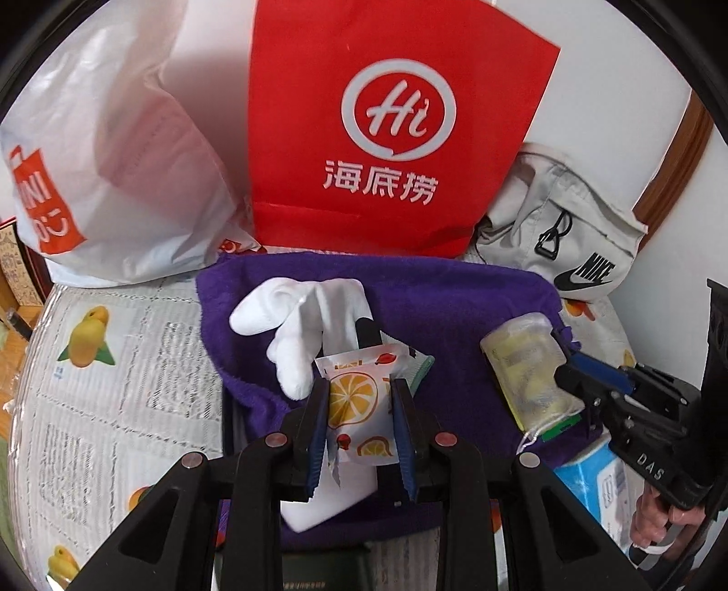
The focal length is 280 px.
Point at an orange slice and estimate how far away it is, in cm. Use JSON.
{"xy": [352, 394], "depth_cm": 11.5}
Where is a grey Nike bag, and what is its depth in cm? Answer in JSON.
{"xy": [549, 224], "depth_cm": 25.6}
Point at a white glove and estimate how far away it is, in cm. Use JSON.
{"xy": [314, 314], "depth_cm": 16.2}
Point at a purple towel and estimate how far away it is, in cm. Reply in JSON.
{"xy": [436, 304], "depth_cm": 26.6}
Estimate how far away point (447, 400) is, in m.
0.213
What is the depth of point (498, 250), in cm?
30.5
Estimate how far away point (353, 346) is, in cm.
19.6
